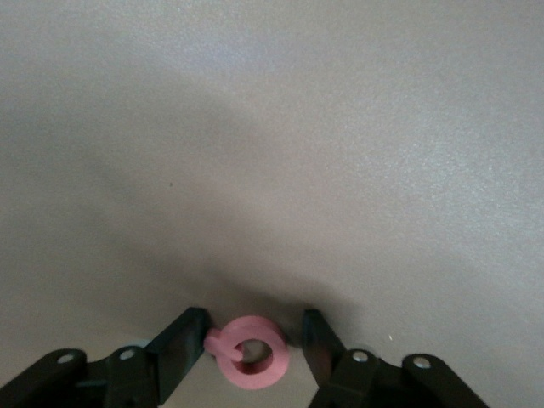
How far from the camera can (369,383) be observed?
0.10 metres

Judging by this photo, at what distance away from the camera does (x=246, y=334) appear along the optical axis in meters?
0.14

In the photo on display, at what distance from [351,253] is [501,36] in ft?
0.33

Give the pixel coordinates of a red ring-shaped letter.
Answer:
[250,351]

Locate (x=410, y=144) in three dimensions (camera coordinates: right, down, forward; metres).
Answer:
(0.054, -0.025, 0.131)

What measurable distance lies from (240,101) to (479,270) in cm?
12.3

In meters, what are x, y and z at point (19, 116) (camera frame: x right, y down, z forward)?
(-0.102, -0.036, 0.130)

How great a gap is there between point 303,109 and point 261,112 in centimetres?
1.6

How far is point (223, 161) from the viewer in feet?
0.43

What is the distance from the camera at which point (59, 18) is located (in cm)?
12.3

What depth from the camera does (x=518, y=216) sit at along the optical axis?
0.14 m

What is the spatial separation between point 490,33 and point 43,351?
0.23m

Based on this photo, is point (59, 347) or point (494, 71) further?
point (59, 347)

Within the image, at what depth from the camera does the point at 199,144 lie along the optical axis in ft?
0.43

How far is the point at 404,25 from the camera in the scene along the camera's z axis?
0.12 meters

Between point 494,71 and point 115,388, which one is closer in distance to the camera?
point 115,388

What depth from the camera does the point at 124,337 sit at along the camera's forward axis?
14.8 centimetres
